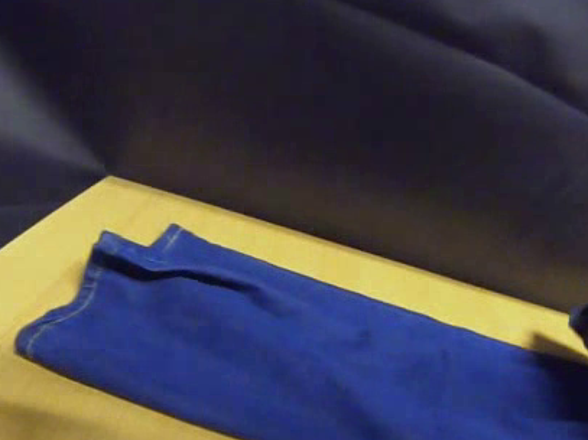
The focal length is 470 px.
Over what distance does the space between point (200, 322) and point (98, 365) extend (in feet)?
0.29

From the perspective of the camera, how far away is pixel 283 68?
0.39 m

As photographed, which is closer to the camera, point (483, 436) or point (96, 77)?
point (483, 436)

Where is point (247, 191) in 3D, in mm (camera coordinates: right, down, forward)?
(-51, -36, 506)

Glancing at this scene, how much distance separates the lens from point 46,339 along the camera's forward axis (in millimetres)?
259

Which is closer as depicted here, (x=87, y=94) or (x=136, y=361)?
(x=136, y=361)

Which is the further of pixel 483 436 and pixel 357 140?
pixel 357 140

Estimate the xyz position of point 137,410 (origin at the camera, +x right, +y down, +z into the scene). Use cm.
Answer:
(-9.2, 12.8, 24.1)

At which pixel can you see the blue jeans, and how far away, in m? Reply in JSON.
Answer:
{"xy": [340, 375], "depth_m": 0.316}

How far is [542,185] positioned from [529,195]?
0.064 feet

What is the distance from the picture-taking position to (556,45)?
1.061ft

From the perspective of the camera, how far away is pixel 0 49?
383 millimetres

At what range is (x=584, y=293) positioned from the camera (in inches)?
20.15

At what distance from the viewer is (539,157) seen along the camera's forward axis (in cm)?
40.1

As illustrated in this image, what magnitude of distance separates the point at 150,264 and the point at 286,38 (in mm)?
244

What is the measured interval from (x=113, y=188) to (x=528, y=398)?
0.50 meters

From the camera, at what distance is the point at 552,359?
417mm

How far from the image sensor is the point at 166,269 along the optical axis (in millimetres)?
352
